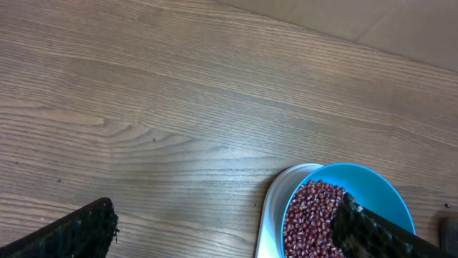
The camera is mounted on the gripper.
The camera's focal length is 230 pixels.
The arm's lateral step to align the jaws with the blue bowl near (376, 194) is 7.5 inches to the right.
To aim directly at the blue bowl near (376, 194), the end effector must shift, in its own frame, down.
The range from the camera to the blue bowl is 11.8 inches.
